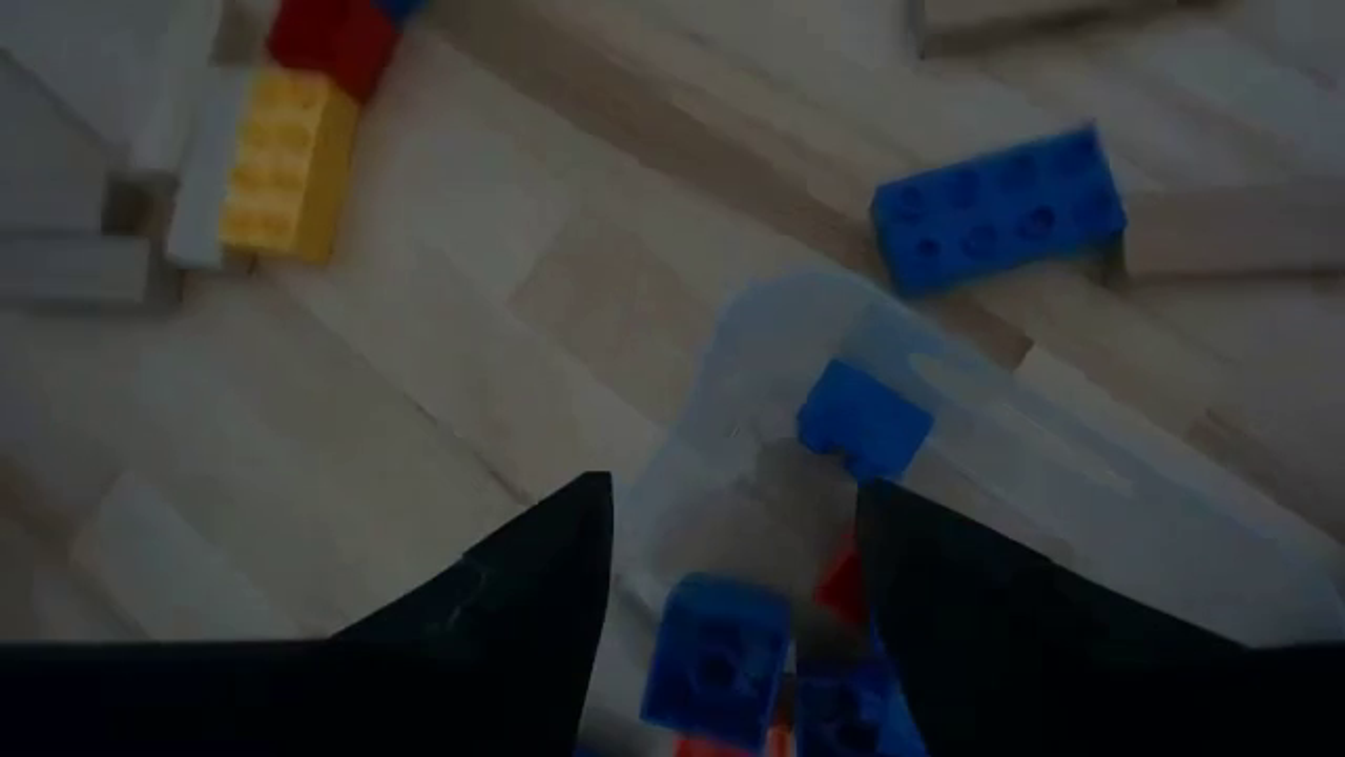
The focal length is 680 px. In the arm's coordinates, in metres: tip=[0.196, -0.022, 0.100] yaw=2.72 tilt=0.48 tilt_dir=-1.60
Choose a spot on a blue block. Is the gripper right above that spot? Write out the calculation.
Blue block: pixel (1011, 209)
Going straight down, the gripper lands at: (780, 469)
Offset right in the picture ≈ 0.068 m
Offset up in the picture ≈ 0.076 m
Picture right, in the arm's axes = (cos(yaw), sin(yaw)) = (cos(2.72), sin(2.72)) = (-0.912, 0.409)
Picture up, in the arm's axes = (-sin(yaw), cos(yaw)) = (-0.409, -0.912)
Move = offset right · picture right + offset up · picture up = 0.068 · (-0.912, 0.409) + 0.076 · (-0.409, -0.912) = (-0.093, -0.041) m
Goal = tip + move = (0.196, -0.022) + (-0.093, -0.041) = (0.103, -0.063) m
Length of the move = √((-0.093)² + (-0.041)²) = 0.102 m
Lined up (within 0.02 m)? 0.102 ≥ 0.02, so no
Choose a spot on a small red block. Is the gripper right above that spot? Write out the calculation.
Small red block: pixel (333, 38)
Going straight down, the gripper lands at: (780, 469)
Offset right in the picture ≈ -0.154 m
Offset up in the picture ≈ 0.149 m
Picture right, in the arm's axes = (cos(yaw), sin(yaw)) = (cos(2.72), sin(2.72)) = (-0.912, 0.409)
Picture up, in the arm's axes = (-sin(yaw), cos(yaw)) = (-0.409, -0.912)
Move = offset right · picture right + offset up · picture up = -0.154 · (-0.912, 0.409) + 0.149 · (-0.409, -0.912) = (0.080, -0.199) m
Goal = tip + move = (0.196, -0.022) + (0.080, -0.199) = (0.276, -0.221) m
Length of the move = √(0.080² + (-0.199)²) = 0.214 m
Lined up (within 0.02 m)? 0.214 ≥ 0.02, so no
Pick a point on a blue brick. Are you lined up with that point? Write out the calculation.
Blue brick: pixel (856, 419)
Going straight down, the gripper lands at: (780, 469)
Offset right in the picture ≈ 0.022 m
Offset up in the picture ≈ 0.015 m
Picture right, in the arm's axes = (cos(yaw), sin(yaw)) = (cos(2.72), sin(2.72)) = (-0.912, 0.409)
Picture up, in the arm's axes = (-sin(yaw), cos(yaw)) = (-0.409, -0.912)
Move = offset right · picture right + offset up · picture up = 0.022 · (-0.912, 0.409) + 0.015 · (-0.409, -0.912) = (-0.026, -0.005) m
Goal = tip + move = (0.196, -0.022) + (-0.026, -0.005) = (0.170, -0.027) m
Length of the move = √((-0.026)² + (-0.005)²) = 0.026 m
Lined up (within 0.02 m)? 0.026 ≥ 0.02, so no
